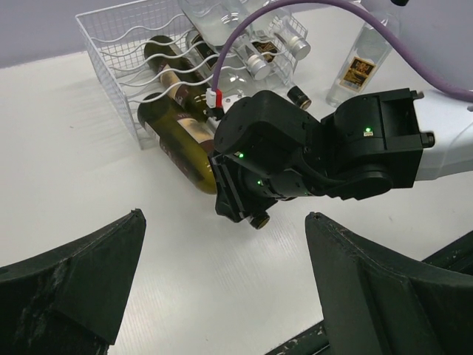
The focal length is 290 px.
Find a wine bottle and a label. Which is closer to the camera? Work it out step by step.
Wine bottle: at (185, 140), depth ~ 45.4 cm
Label: at (360, 69), depth ~ 56.4 cm
Compare the depths: 45.4 < 56.4
Closer: wine bottle
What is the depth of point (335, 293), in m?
0.11
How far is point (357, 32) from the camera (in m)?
0.82
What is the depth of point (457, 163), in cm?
22.6
